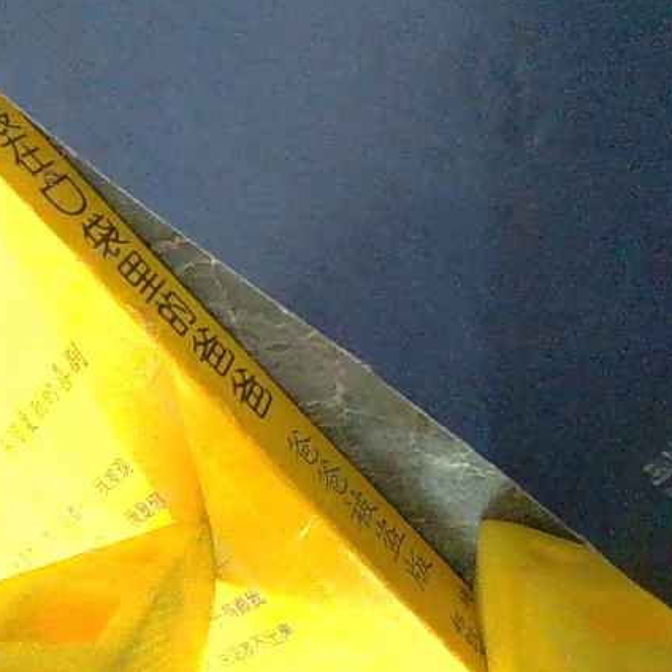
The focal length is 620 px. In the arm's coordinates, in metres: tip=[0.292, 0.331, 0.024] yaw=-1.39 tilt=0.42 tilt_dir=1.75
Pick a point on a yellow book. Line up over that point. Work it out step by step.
Yellow book: at (42, 404)
Where the gripper would land: (345, 552)
Gap right in the picture ~ -0.049 m
Gap up in the picture ~ 0.018 m
Picture right, in the arm's axes = (cos(yaw), sin(yaw)) = (cos(-1.39), sin(-1.39)) = (0.180, -0.984)
Picture up, in the arm's axes = (-sin(yaw), cos(yaw)) = (0.984, 0.180)
Move = gap right * picture right + gap up * picture up = -0.049 * (0.180, -0.984) + 0.018 * (0.984, 0.180) = (0.009, 0.051) m
Goal = tip + move = (0.292, 0.331) + (0.009, 0.051) = (0.301, 0.382) m
Length of the move = sqrt(0.009**2 + 0.051**2) = 0.052 m
Already lined up (within 0.02 m)? 0.052 >= 0.02, so no
